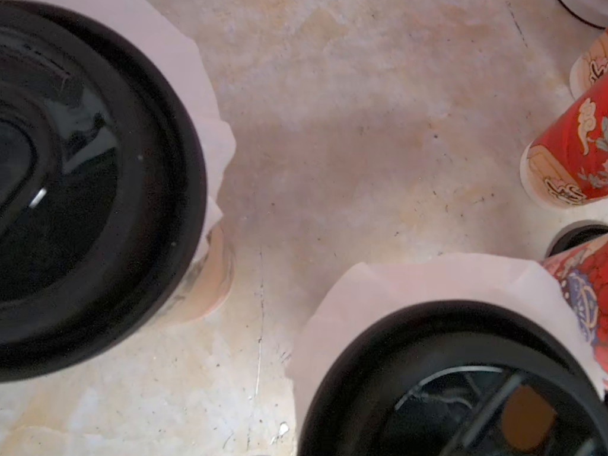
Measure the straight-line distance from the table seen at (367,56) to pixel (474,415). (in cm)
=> approximately 28.7 centimeters
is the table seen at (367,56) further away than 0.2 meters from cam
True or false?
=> true
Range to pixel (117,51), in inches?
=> approximately 4.4 inches
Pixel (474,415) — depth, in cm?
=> approximately 8.9 centimeters
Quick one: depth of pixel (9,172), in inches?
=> approximately 3.9 inches
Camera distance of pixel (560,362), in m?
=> approximately 0.095 meters
